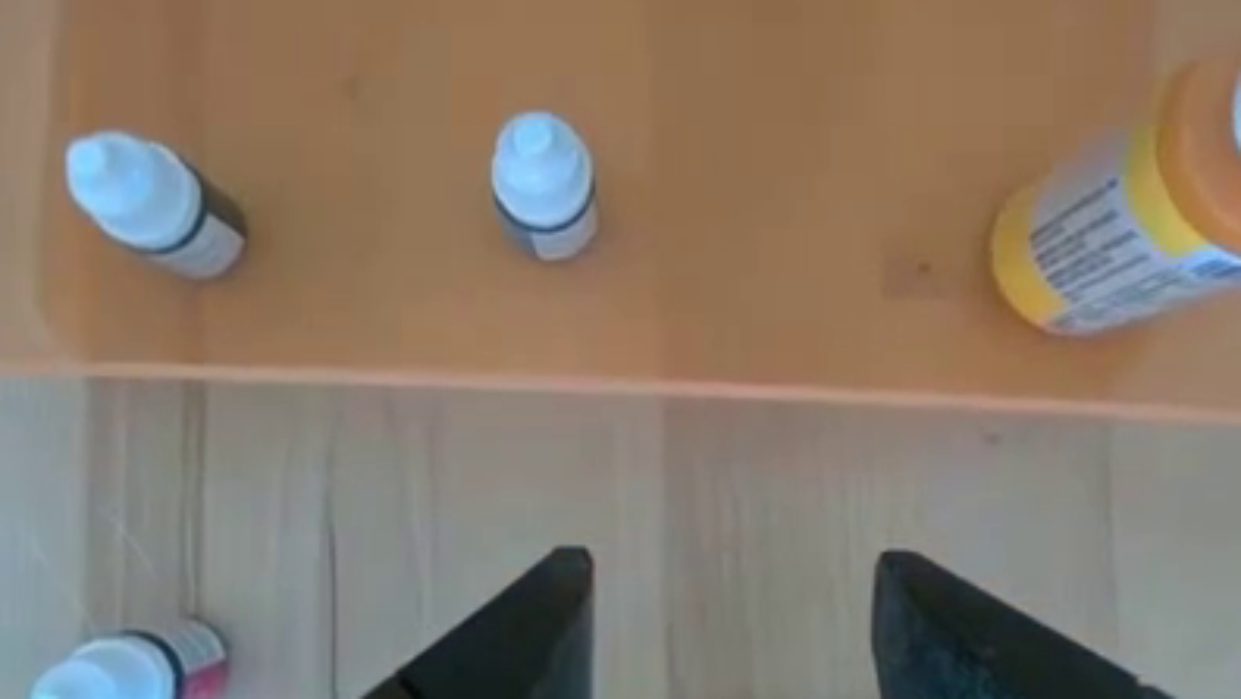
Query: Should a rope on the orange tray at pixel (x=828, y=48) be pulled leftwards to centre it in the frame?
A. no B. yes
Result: B
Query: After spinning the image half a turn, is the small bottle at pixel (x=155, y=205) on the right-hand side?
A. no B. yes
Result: B
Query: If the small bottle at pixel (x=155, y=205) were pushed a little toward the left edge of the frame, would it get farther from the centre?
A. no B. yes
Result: B
